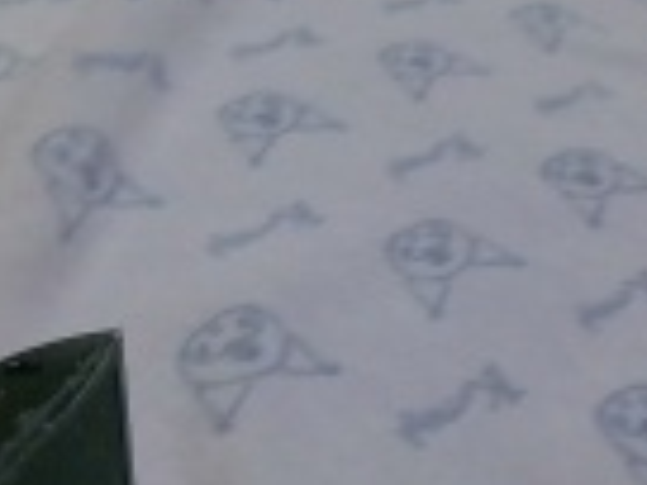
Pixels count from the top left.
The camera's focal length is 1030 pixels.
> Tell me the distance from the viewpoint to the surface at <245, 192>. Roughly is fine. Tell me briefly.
The depth is 233 mm.
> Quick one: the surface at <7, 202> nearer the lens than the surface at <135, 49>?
yes
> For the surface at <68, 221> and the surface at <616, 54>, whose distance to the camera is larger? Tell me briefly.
The surface at <616, 54>, I'd say.
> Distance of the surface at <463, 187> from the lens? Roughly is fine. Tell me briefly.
The depth is 244 mm.
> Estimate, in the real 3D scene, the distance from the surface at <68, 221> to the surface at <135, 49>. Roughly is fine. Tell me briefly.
The distance is about 72 mm.
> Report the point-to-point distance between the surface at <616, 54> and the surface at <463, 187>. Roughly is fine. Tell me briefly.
Estimated: 94 mm.
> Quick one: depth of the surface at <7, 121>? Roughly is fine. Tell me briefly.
About 243 mm.
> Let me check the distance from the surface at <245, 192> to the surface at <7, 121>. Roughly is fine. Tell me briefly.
I get 58 mm.
